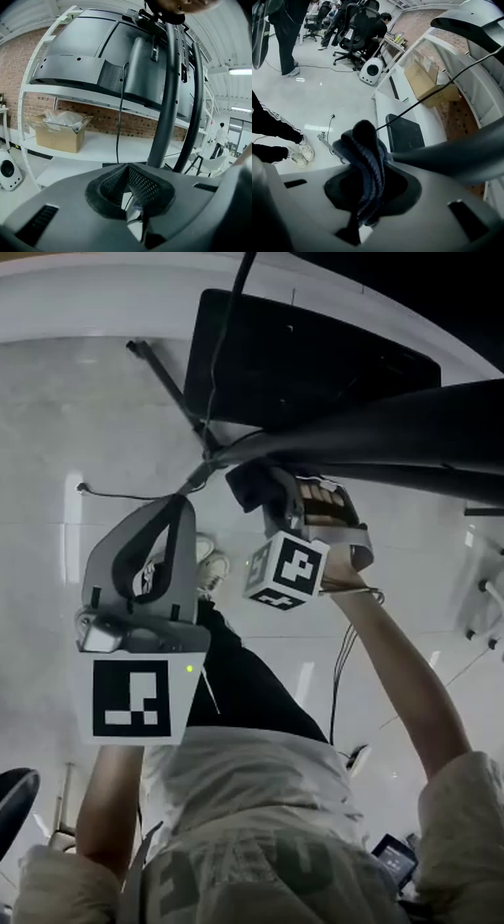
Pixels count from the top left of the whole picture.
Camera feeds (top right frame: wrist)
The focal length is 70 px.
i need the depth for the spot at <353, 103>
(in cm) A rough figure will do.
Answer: 91 cm
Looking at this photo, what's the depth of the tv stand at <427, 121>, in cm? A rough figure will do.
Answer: 44 cm
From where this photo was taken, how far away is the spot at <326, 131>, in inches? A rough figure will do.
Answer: 25 in
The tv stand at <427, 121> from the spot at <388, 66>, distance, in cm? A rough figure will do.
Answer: 226 cm
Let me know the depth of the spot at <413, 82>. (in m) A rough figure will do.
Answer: 0.48 m
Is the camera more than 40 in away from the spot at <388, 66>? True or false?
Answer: true
